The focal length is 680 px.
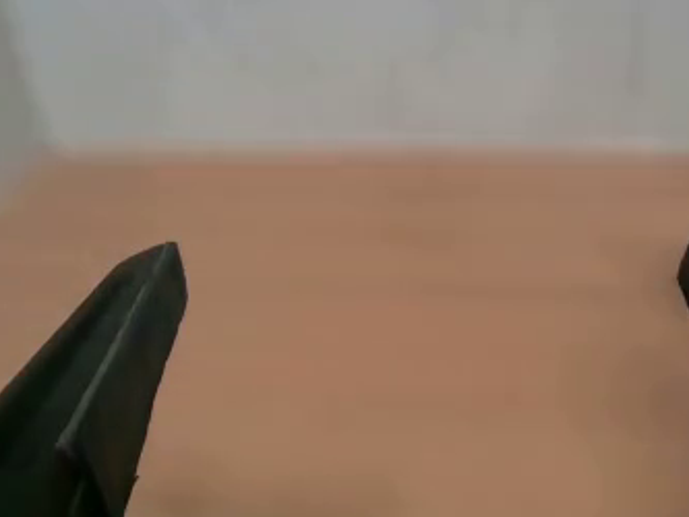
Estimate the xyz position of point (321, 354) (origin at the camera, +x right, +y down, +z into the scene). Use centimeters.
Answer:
(-1.7, 7.8, 54.4)

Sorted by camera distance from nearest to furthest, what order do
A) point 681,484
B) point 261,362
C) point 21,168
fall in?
point 681,484 < point 261,362 < point 21,168

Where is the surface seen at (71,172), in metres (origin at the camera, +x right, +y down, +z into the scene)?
(-0.350, -0.110, 0.898)

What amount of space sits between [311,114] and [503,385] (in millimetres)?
513

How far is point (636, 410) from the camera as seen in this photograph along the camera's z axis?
1.518 ft

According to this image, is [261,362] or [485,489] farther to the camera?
[261,362]

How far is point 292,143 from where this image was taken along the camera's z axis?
0.920 m

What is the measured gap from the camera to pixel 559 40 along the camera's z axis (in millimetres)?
795

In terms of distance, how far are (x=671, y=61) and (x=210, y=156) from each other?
58.7cm

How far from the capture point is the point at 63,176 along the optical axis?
88.7cm

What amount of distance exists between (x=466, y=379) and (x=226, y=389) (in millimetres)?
183

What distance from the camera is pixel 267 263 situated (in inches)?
26.31

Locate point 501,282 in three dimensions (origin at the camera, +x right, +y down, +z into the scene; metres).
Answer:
(0.146, 0.022, 0.610)

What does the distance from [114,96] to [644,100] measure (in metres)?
0.681

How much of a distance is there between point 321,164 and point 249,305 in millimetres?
306

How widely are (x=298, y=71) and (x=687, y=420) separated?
0.616 metres

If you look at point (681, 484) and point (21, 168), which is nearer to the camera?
point (681, 484)

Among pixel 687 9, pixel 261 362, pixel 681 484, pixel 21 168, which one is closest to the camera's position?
pixel 681 484

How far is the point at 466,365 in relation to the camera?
518 millimetres

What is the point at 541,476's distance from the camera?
1.381 feet

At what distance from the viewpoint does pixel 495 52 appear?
0.813 meters

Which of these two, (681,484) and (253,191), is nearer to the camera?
(681,484)

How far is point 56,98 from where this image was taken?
934 millimetres
